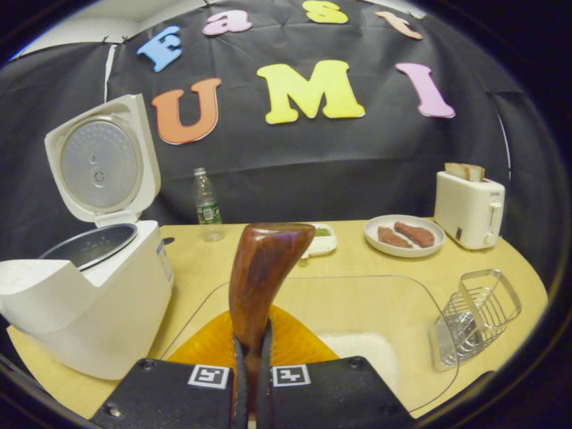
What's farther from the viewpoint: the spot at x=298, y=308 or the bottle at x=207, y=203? The bottle at x=207, y=203
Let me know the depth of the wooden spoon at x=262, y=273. 82 mm
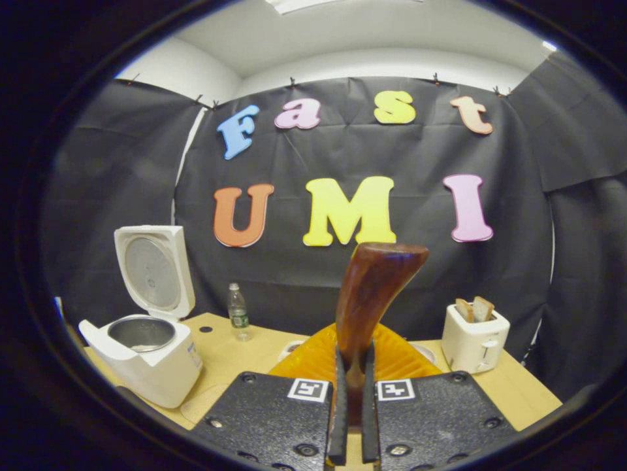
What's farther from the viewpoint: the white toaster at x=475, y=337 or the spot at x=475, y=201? The spot at x=475, y=201
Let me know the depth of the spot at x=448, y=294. 623 mm
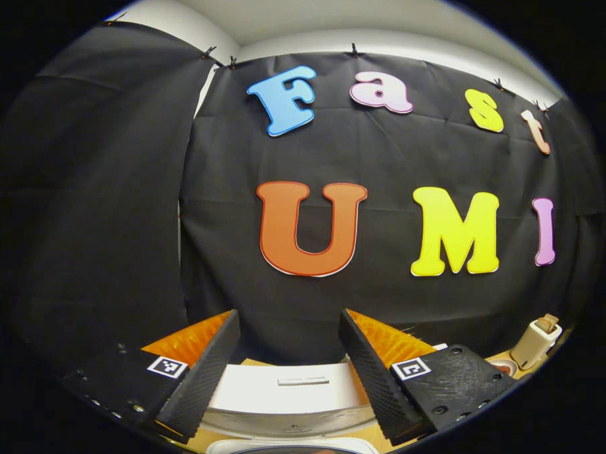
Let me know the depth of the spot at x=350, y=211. 565 mm
